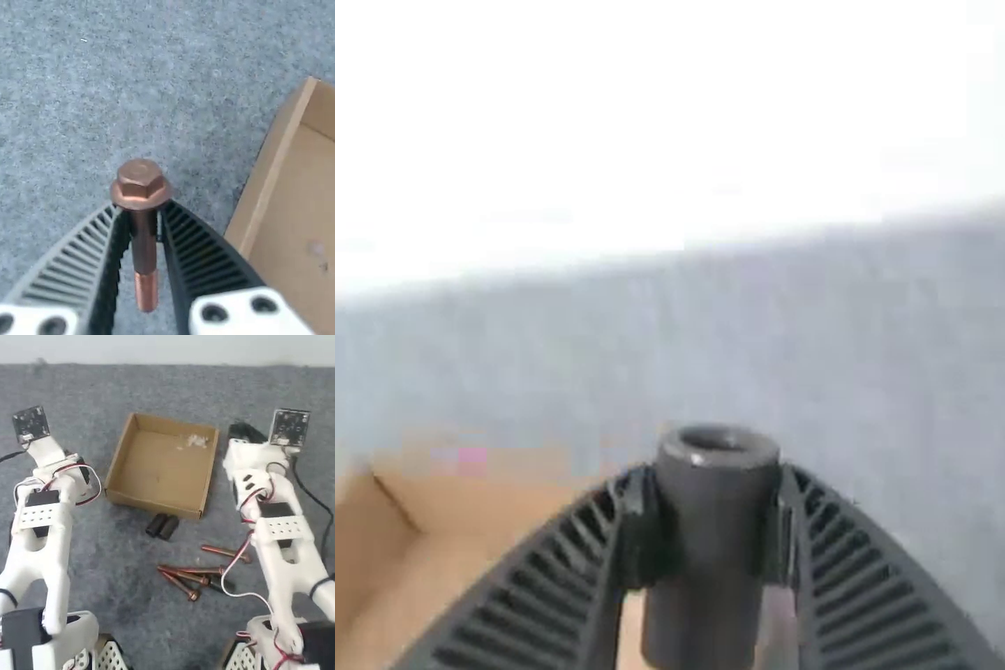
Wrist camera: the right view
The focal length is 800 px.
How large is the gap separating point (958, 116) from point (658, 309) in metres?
0.19

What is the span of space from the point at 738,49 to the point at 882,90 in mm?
76

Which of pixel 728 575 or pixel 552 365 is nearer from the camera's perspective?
pixel 728 575

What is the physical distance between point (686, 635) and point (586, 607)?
0.096 ft

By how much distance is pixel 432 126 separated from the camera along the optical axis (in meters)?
0.44

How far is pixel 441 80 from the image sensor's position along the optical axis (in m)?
0.42

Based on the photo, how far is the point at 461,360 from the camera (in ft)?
1.49

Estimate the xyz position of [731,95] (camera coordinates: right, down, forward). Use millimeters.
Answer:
(31, -123, 408)

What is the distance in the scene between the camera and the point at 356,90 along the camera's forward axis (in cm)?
43.1

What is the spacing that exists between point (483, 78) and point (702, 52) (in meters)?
0.11

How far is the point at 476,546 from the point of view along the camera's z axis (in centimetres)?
34.7

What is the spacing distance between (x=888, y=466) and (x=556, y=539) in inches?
9.60

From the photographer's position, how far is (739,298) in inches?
16.63

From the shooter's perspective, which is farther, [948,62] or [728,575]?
[948,62]

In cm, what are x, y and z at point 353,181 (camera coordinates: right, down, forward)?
(-18.0, -8.8, 47.5)

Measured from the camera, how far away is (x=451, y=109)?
43.2 centimetres

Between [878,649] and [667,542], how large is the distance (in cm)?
3.9

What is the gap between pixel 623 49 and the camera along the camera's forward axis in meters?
0.40

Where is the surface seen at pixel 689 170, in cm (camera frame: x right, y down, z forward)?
(1.1, -9.1, 44.2)

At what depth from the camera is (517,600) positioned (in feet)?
0.30
